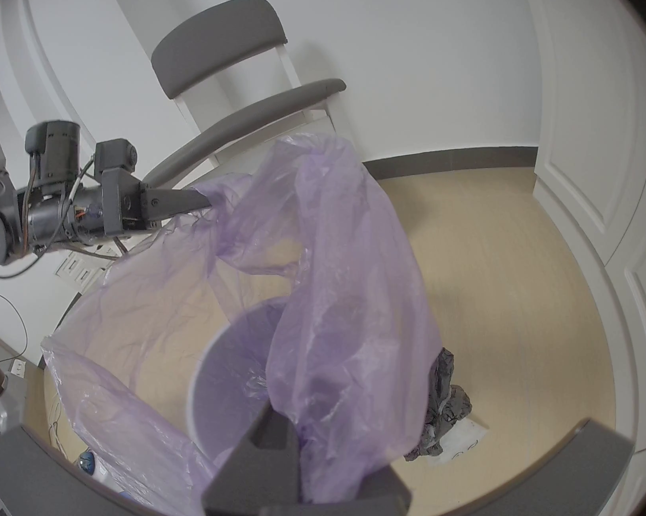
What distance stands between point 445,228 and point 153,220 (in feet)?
2.170

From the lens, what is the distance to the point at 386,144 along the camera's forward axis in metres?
0.738

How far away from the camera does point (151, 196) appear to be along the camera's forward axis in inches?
5.46

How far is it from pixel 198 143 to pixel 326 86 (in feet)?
0.662

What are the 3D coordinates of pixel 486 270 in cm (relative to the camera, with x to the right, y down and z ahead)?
(40.1, 2.8, 43.1)

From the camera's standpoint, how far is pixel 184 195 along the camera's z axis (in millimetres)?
158

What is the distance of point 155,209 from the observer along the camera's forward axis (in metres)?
0.141

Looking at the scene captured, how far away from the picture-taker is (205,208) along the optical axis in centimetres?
17.5

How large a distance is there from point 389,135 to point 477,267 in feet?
1.867

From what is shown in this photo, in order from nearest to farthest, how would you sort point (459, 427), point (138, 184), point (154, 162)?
point (138, 184)
point (459, 427)
point (154, 162)

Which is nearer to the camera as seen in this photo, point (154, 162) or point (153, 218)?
point (153, 218)

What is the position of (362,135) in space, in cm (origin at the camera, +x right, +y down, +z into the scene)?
(16.0, -47.4, 73.2)

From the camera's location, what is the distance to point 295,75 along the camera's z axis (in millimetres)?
477

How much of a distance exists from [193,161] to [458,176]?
0.873 m

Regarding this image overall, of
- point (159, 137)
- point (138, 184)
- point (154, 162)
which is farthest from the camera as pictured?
point (154, 162)

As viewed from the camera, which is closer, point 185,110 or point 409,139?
point 185,110

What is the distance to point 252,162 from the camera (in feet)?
0.997

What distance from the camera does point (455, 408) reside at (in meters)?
0.182

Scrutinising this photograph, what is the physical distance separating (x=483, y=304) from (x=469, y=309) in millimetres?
36

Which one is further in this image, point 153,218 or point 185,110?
point 185,110

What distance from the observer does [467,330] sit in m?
0.364

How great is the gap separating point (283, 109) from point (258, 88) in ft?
2.039

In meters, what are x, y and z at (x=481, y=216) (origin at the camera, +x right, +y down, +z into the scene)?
(0.489, -0.129, 0.543)
